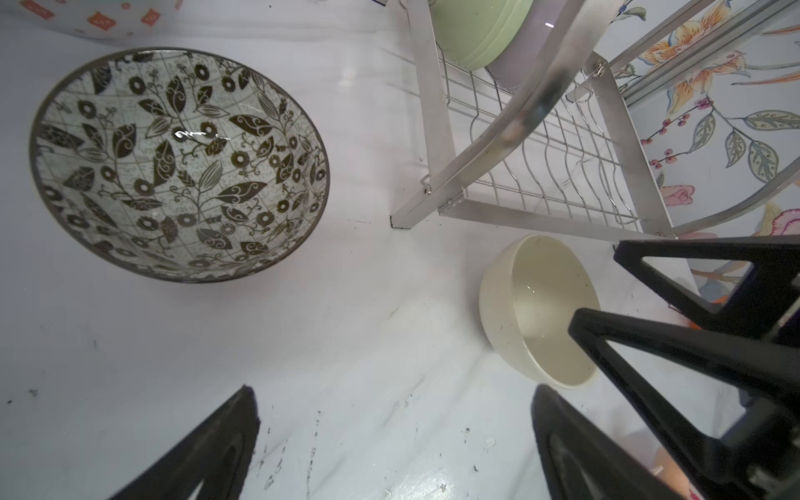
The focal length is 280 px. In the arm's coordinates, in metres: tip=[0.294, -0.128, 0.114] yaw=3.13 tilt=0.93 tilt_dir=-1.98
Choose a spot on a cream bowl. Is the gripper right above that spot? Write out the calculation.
Cream bowl: at (536, 311)
Where the gripper would land: (316, 383)
Offset right in the image ≈ 0.211 m
Offset up in the image ≈ 0.053 m
Image right, in the arm's axes = (cos(yaw), sin(yaw)) = (cos(3.13), sin(3.13)) = (-1.000, 0.012)
Image up, in the arm's axes = (-sin(yaw), cos(yaw)) = (-0.012, -1.000)
Move = offset right · image right + offset up · image up = 0.211 · (-1.000, 0.012) + 0.053 · (-0.012, -1.000) = (-0.212, -0.050) m
Goal = tip + move = (0.294, -0.128) + (-0.212, -0.050) = (0.082, -0.178) m
Distance to move = √((-0.212)² + (-0.050)²) = 0.218 m
Lined up (within 0.02 m)? 0.218 ≥ 0.02, so no
